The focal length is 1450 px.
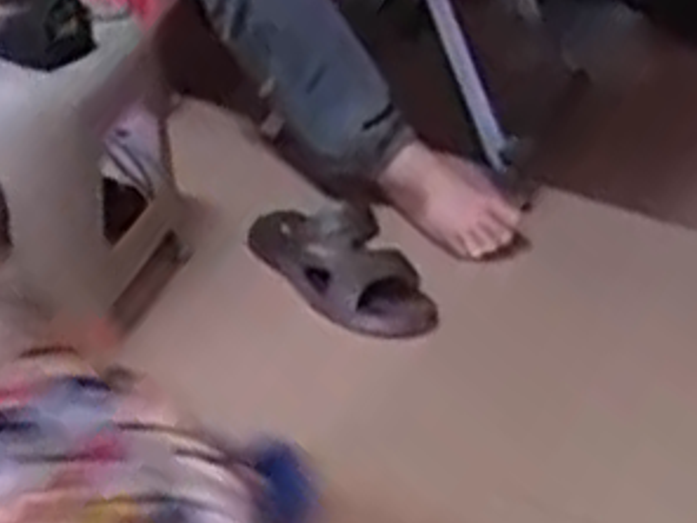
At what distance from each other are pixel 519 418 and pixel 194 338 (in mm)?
425

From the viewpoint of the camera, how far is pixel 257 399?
1.779 m

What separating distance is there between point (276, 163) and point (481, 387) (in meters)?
0.377

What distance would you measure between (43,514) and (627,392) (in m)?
0.844

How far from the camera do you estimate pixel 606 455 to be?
159.8 cm

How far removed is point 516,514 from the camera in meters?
1.604

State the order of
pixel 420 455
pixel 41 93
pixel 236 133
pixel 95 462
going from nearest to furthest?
1. pixel 95 462
2. pixel 41 93
3. pixel 420 455
4. pixel 236 133

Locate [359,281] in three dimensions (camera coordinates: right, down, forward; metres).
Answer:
(0.011, 0.021, 1.549)

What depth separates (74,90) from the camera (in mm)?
1309

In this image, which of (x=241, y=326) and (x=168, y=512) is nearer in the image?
(x=168, y=512)

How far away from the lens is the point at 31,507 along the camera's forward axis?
92.5 centimetres

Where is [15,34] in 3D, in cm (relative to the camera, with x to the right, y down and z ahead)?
(-30.2, -20.6, 131.1)

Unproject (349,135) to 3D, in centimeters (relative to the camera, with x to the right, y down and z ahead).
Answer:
(0.1, -14.5, 166.6)

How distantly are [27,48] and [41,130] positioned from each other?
0.075m

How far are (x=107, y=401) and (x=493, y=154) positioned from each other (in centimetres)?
86.7

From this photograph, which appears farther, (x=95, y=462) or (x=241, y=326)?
(x=241, y=326)

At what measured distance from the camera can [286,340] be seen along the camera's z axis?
174.2 cm

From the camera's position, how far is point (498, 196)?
5.483ft

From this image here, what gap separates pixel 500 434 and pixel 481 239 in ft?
0.736

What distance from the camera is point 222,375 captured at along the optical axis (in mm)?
1798

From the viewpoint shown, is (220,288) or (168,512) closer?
(168,512)

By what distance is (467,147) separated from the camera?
1710mm

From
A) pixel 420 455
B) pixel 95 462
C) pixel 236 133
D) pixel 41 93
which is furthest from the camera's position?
pixel 236 133
